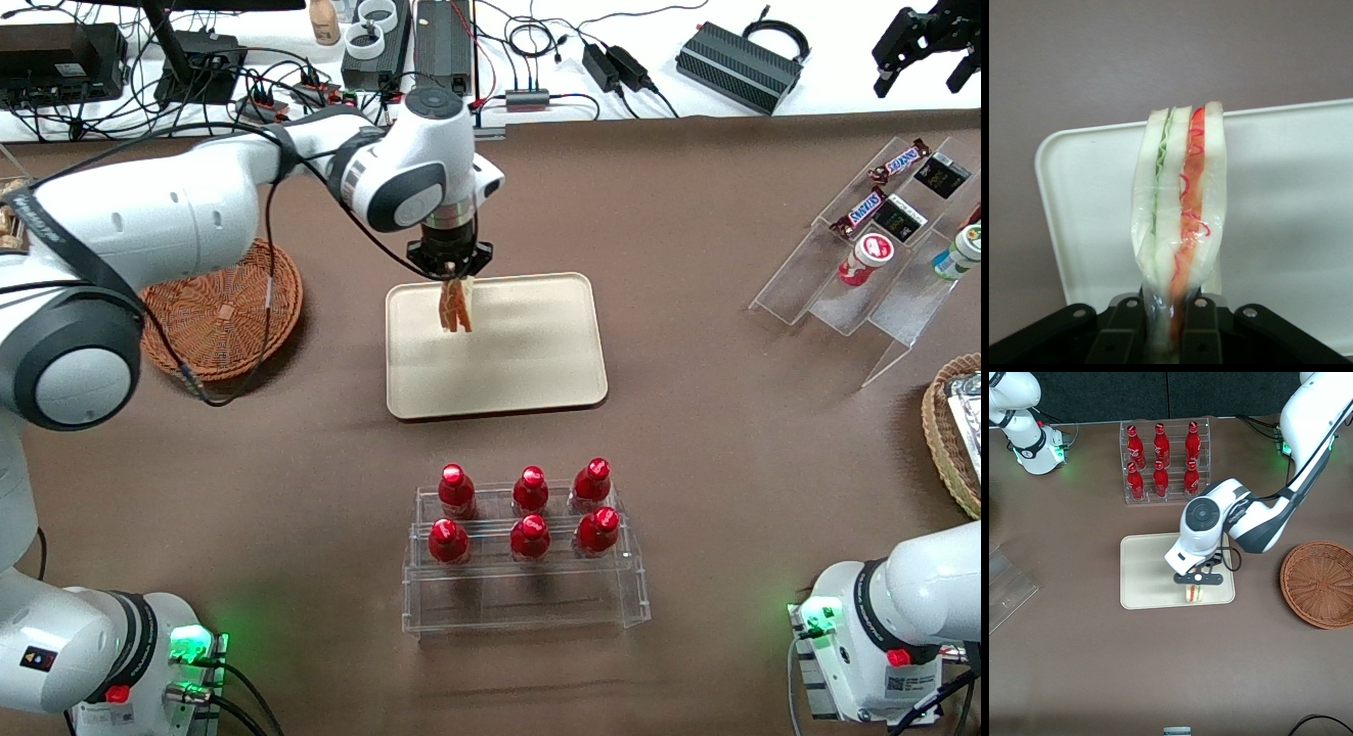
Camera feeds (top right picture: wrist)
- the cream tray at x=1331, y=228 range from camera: 27.8 cm
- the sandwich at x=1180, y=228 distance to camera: 14.0 cm
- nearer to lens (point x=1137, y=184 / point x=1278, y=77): point x=1137, y=184
